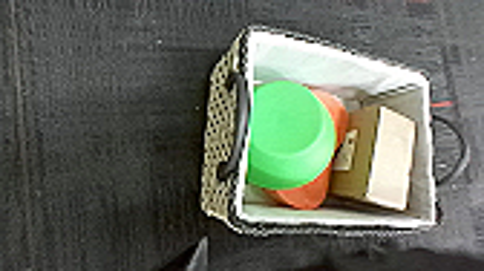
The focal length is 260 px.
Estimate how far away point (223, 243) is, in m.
0.487
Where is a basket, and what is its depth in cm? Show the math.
Location: (223, 136)
Opposite edges: (318, 38), (318, 232)
Apparent span = 232 − 38 = 194 px
Real span ≈ 28.6 cm
Depth = focal length × real span / apparent span = 260 × 28.6 / 194 = 38.3 cm
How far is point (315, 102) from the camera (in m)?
0.418
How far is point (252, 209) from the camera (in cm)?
44.2
